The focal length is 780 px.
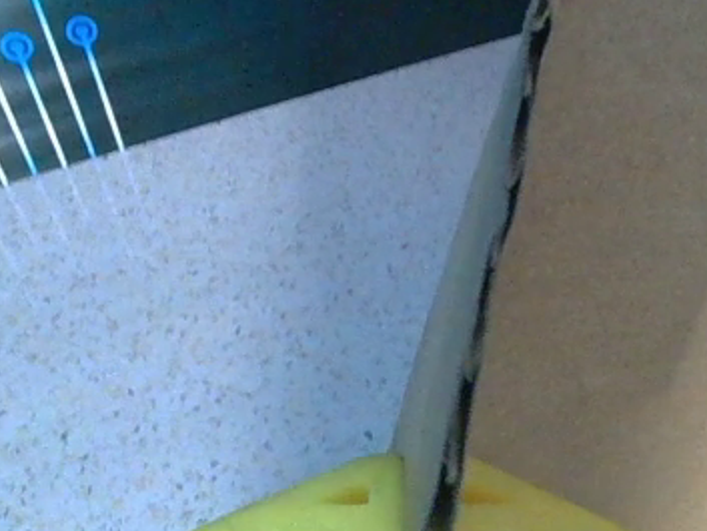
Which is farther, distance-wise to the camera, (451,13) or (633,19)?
(451,13)

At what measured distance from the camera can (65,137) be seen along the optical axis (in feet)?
1.63

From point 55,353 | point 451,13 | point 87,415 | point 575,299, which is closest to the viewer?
point 575,299

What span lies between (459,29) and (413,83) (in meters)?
0.06

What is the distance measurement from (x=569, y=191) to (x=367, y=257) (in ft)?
1.13

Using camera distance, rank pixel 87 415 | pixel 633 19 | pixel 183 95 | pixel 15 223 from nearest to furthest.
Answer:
pixel 633 19, pixel 87 415, pixel 15 223, pixel 183 95

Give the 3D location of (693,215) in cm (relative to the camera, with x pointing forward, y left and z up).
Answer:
(9.3, -4.2, 0.6)

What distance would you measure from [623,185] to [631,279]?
16 mm

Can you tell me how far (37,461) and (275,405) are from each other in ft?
0.35

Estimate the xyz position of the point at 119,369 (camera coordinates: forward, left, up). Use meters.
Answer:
(0.390, 0.113, -0.050)

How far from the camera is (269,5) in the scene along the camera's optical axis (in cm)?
49.3

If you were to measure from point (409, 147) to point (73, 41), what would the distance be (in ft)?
0.69

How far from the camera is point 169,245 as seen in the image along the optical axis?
17.64 inches

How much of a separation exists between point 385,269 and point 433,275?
2.6 cm

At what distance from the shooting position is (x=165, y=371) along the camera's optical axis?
0.39m

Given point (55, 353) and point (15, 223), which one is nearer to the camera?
point (55, 353)

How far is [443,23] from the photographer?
551 millimetres

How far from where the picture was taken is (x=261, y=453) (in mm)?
351

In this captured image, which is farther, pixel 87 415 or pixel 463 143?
pixel 463 143

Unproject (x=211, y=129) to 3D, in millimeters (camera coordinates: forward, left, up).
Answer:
(526, 95, 92)

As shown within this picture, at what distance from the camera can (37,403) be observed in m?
0.38

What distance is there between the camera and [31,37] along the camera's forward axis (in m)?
0.45

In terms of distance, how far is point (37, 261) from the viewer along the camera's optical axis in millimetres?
447
